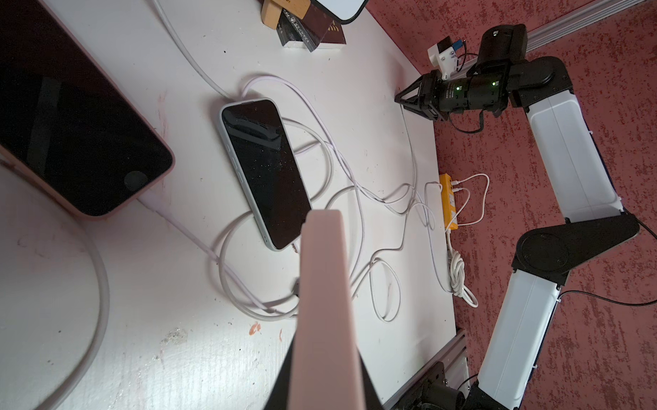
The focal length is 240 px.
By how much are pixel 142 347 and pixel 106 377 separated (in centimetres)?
2.3

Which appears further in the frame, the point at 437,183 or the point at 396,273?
the point at 437,183

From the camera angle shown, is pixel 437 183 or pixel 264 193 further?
pixel 437 183

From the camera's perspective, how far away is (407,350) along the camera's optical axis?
1.504ft

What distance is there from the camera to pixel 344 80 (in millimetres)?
420

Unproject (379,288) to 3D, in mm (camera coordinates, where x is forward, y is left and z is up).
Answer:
(416, -86, -134)

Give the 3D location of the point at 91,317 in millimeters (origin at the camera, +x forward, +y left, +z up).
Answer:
(157, 158, -70)

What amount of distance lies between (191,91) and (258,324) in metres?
0.225

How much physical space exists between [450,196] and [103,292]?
2.554ft

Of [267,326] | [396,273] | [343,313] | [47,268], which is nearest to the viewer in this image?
[343,313]

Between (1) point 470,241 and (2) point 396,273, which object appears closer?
(2) point 396,273

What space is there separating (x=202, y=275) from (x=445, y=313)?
61.6cm

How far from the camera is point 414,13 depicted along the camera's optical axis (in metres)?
0.574

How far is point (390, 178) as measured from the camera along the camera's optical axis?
1.642 ft

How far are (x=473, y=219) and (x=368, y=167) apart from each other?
1.530ft

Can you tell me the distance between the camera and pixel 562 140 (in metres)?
0.366

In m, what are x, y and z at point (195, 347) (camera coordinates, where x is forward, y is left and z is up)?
(0.201, 0.112, -0.112)

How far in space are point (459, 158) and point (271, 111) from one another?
0.688m

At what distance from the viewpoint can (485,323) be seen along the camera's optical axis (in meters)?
0.681

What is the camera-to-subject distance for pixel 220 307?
220mm

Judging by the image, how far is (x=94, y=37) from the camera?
0.174 m

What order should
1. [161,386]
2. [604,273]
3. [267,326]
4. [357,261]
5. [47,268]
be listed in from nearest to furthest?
[47,268] < [161,386] < [267,326] < [357,261] < [604,273]

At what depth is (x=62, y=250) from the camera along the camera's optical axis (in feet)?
0.494
